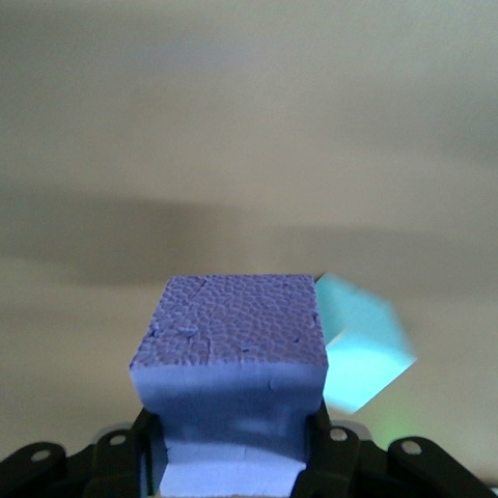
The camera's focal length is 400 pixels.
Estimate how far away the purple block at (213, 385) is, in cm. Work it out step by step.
Actual span ≈ 5.8 cm
Endpoints: (135, 386), (323, 384)
Span in the image = sqrt((323 - 135)^2 + (386 - 384)^2) = 188 px
Distance from the camera = focal length * actual span / span in the image = 400 * 5.8 / 188 = 12.3 cm
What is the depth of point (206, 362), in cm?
12.3
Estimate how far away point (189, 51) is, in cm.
20.9
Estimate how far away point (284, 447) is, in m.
0.134
